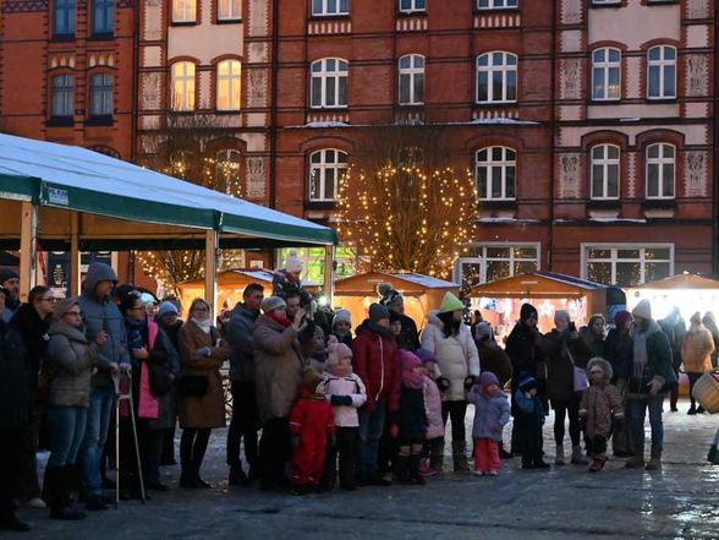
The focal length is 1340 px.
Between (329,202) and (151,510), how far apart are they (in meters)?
30.8

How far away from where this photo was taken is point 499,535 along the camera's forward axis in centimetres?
949

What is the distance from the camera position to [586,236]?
39012mm

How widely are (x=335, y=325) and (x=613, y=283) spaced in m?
27.1

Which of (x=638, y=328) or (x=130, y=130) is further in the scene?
(x=130, y=130)

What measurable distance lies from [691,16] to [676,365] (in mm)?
23178

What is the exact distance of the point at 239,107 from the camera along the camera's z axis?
41524 mm

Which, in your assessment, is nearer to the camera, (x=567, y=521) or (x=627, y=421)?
(x=567, y=521)

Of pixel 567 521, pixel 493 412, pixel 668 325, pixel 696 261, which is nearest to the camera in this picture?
pixel 567 521

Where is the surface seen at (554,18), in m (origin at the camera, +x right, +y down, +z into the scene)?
(5.72, -7.36, 39.23)

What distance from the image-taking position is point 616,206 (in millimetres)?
38858

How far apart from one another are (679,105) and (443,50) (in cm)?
711

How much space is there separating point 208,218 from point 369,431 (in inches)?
137

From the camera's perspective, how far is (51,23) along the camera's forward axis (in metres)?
43.2

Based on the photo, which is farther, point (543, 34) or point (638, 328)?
point (543, 34)

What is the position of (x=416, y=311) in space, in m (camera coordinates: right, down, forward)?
(1.22, 0.89, 28.77)

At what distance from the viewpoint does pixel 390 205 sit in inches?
1443

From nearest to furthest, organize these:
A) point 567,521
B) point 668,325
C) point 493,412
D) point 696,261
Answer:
point 567,521, point 493,412, point 668,325, point 696,261

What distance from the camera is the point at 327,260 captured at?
17.5 meters

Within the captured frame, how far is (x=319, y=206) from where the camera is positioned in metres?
41.0

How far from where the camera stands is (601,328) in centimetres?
1565

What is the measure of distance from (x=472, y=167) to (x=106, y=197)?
90.3ft

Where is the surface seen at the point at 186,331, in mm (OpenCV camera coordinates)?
(-1506, 532, 11630)
